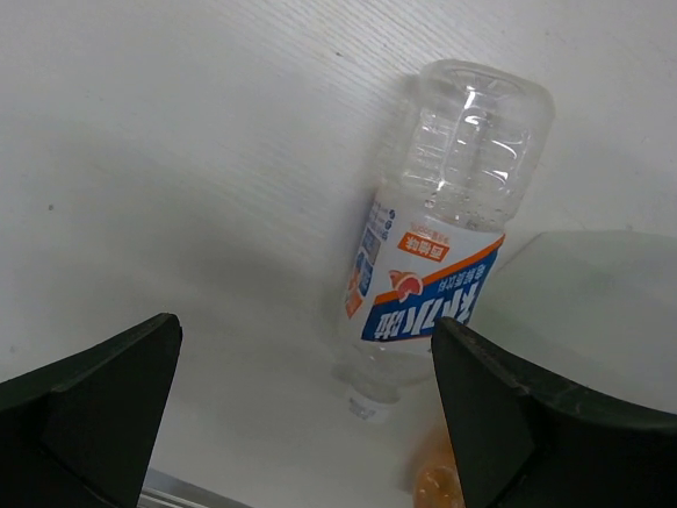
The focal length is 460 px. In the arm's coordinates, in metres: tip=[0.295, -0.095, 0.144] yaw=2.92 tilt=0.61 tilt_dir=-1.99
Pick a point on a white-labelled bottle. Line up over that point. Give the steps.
White-labelled bottle: pixel (427, 283)
Where the gripper would land: (283, 242)
Error right in the image ≈ 0.067 m
Error up in the image ≈ -0.009 m
Image right, in the arm's axes = (cos(yaw), sin(yaw)) = (cos(2.92), sin(2.92)) = (-0.976, 0.220)
Image up, in the arm's axes = (-sin(yaw), cos(yaw)) = (-0.220, -0.976)
Move = error right × image right + error up × image up = 0.067 × (-0.976, 0.220) + (-0.009) × (-0.220, -0.976) = (-0.063, 0.024) m
New position = tip + move = (0.295, -0.095) + (-0.063, 0.024) = (0.232, -0.071) m
Distance to move = √((-0.063)² + 0.024²) = 0.067 m
Lined up to begin with (within 0.02 m)? 0.067 ≥ 0.02, so no
